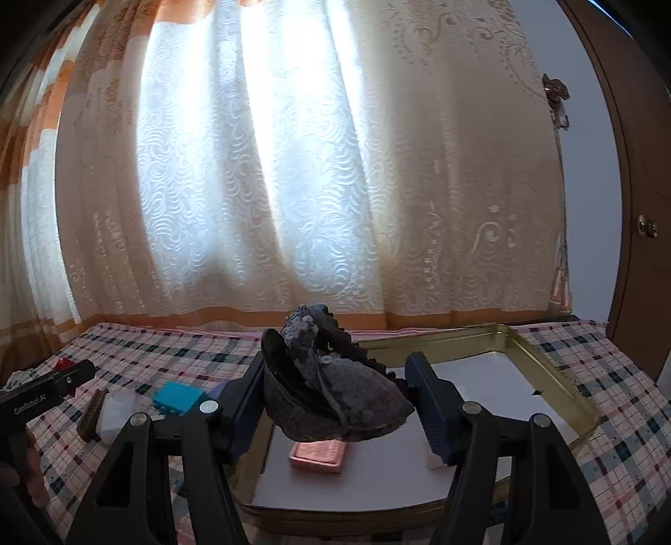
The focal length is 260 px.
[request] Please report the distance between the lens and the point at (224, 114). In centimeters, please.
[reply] About 29.1 cm
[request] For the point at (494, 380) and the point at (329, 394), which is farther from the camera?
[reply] The point at (494, 380)
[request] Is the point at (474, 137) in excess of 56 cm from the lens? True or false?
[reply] False
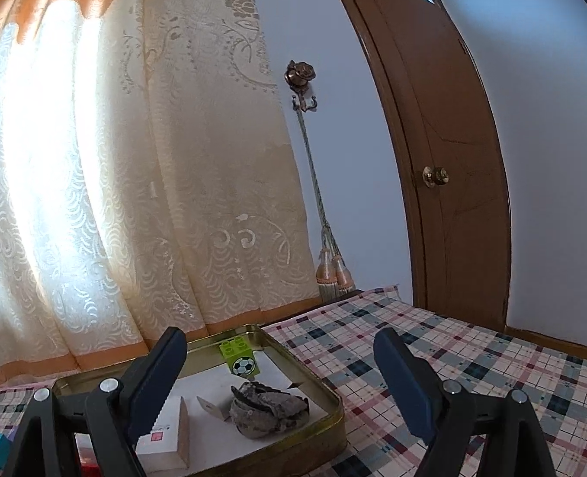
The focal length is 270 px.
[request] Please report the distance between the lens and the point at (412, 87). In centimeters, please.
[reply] About 67.2 cm
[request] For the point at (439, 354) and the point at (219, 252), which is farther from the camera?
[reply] The point at (219, 252)
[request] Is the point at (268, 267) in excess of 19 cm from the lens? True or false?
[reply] True
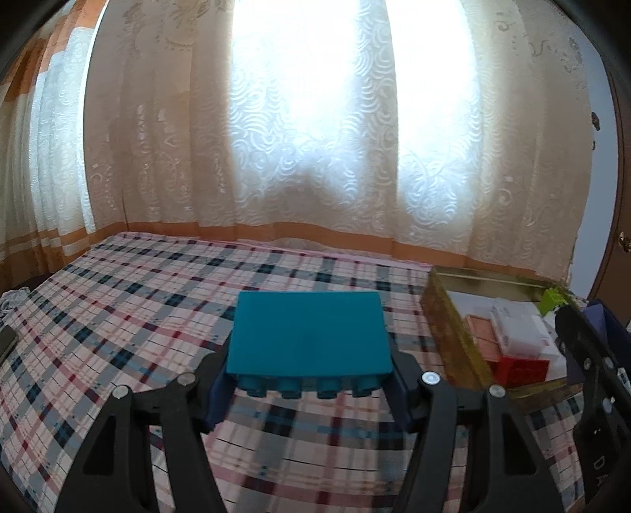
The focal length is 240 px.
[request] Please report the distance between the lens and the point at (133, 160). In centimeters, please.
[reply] About 36.7 cm
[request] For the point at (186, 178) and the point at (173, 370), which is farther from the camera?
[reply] The point at (186, 178)
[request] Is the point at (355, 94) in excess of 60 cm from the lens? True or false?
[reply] False
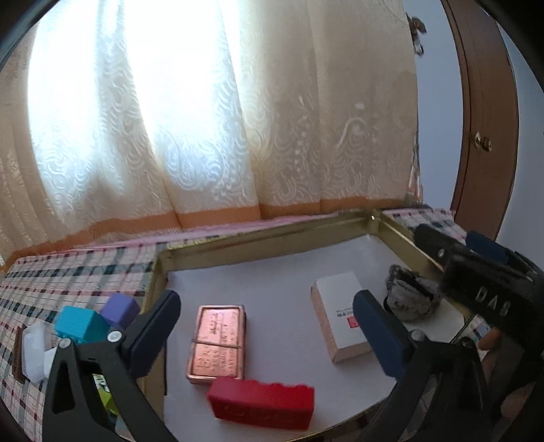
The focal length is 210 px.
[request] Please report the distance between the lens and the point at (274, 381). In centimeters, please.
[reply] About 12.8 cm
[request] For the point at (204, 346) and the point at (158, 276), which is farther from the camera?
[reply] The point at (158, 276)
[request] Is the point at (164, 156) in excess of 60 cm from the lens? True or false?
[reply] False
